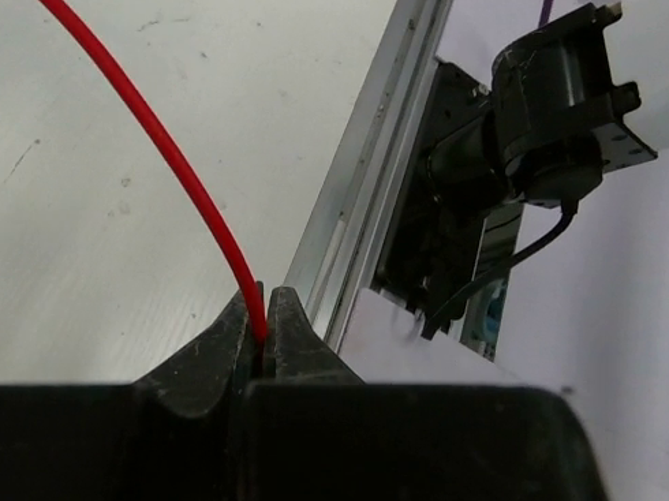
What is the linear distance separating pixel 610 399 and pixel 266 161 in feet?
1.08

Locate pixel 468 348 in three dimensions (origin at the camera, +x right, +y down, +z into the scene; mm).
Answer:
(91, 67, 377)

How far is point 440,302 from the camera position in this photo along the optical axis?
363mm

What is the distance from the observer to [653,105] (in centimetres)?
24.5

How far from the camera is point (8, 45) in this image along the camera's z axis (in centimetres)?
26.0

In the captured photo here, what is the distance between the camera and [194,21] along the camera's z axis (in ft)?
1.05

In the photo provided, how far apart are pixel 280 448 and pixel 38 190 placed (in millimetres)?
269

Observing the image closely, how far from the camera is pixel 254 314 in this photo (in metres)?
0.12

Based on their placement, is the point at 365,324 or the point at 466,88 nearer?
the point at 365,324

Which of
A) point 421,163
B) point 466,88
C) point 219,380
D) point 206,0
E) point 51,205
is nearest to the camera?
point 219,380

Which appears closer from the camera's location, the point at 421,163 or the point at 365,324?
the point at 365,324

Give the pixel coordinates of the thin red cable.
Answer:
(156, 130)

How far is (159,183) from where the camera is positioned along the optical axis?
0.943ft

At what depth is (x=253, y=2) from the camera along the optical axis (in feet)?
1.13

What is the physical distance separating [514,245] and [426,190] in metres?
0.10

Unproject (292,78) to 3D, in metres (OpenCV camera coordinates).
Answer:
(-0.028, -0.113, 0.348)

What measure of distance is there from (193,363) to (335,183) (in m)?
0.27

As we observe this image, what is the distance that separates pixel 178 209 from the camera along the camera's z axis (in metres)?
0.29
